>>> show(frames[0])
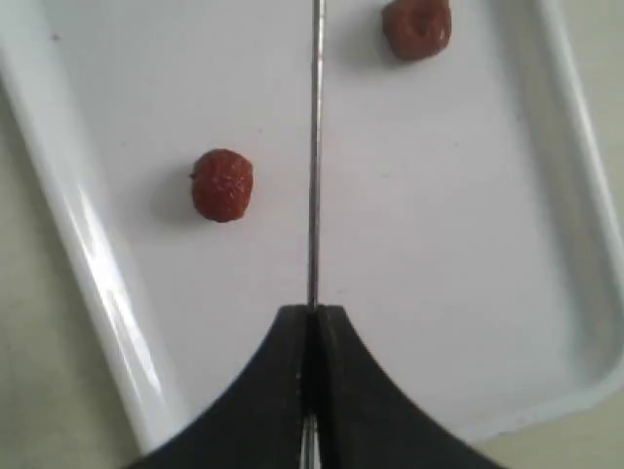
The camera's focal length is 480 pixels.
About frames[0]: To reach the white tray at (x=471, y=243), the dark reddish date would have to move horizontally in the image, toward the right.
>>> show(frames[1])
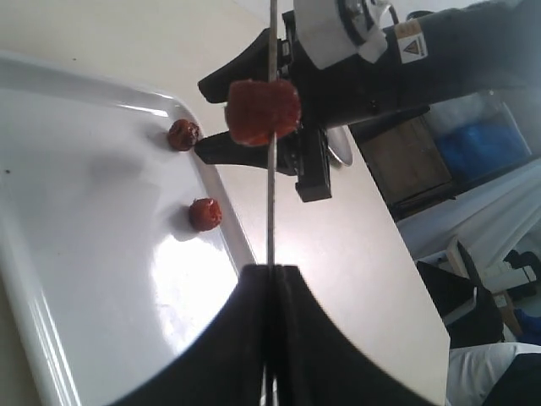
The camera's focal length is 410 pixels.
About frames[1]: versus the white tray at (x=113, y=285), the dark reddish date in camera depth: closer
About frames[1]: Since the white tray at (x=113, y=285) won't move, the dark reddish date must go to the left in the image to meet it.
